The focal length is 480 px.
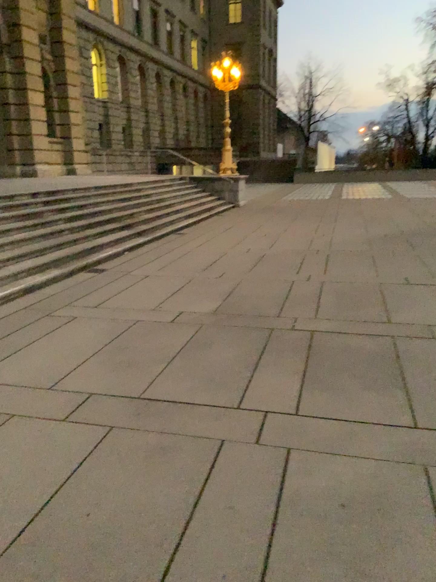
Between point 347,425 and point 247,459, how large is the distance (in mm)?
732

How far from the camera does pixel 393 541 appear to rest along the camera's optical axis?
2.12 meters

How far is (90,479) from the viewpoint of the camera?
2.60 m

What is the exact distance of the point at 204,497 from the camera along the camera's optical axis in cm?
244

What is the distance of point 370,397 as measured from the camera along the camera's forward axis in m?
3.42

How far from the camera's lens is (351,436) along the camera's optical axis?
2938mm

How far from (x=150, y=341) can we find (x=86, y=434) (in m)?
1.68

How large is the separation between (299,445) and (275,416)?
376 millimetres

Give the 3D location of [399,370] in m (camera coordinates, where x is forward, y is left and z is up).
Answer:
(3.82, -1.45, -0.68)

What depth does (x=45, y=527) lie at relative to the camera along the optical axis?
7.45ft

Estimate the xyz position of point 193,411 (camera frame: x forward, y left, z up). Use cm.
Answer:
(331, 16, -87)

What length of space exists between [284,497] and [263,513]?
16cm

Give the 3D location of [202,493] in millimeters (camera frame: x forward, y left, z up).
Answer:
(2480, 77, -1071)

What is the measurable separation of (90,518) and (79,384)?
1.55 m

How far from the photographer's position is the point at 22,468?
272cm

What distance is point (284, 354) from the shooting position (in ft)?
13.9

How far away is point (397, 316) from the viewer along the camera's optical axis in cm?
499
